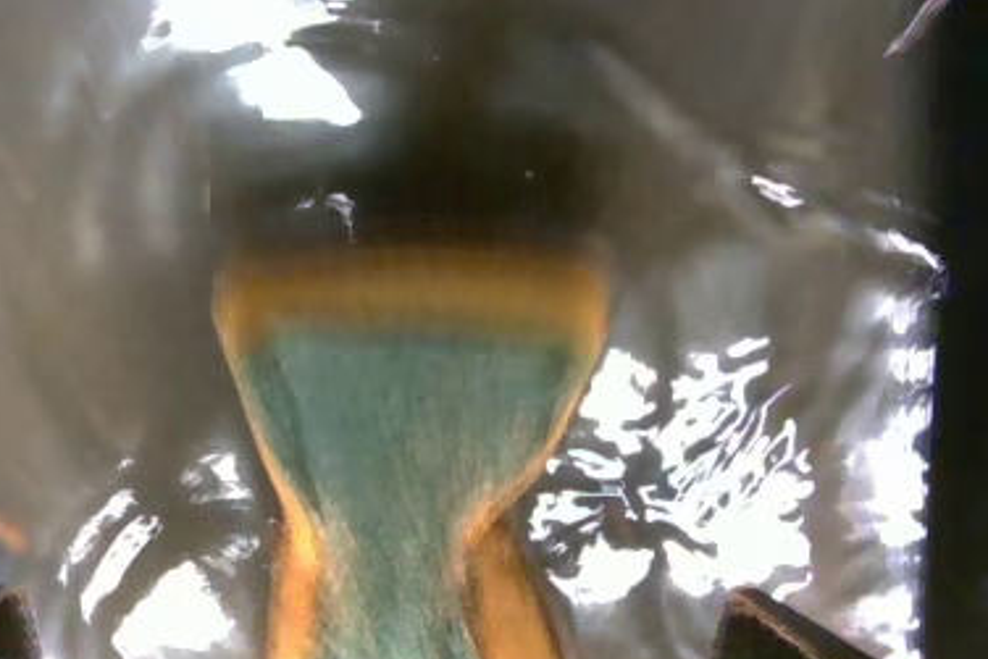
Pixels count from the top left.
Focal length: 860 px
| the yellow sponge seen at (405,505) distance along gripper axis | 3.1 centimetres |
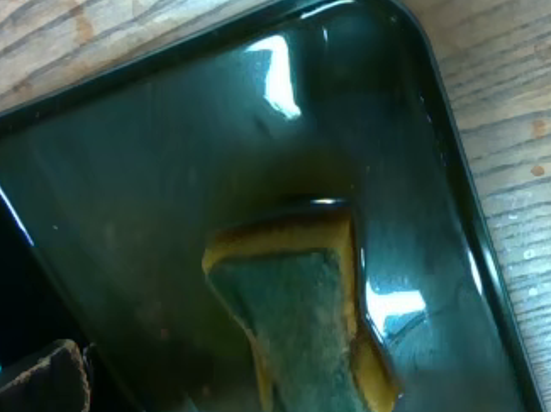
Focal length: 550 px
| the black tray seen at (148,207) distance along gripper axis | 12.0 centimetres |
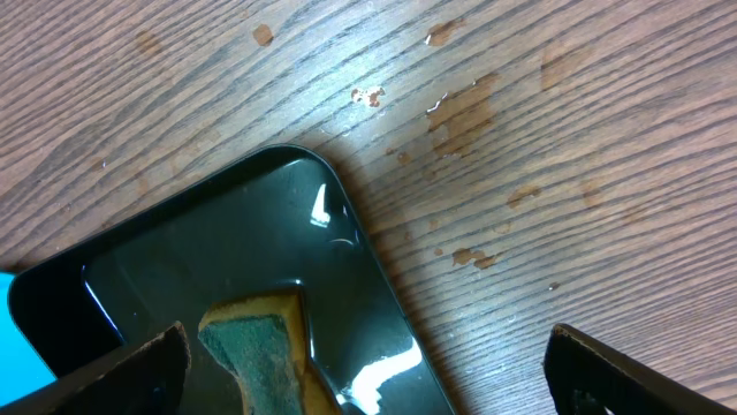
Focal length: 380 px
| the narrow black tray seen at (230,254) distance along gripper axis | 11.2 centimetres |
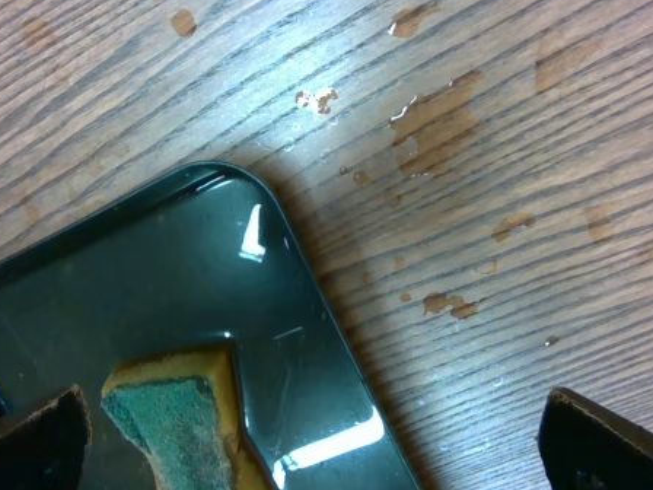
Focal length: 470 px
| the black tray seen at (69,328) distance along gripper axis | 11.2 centimetres |
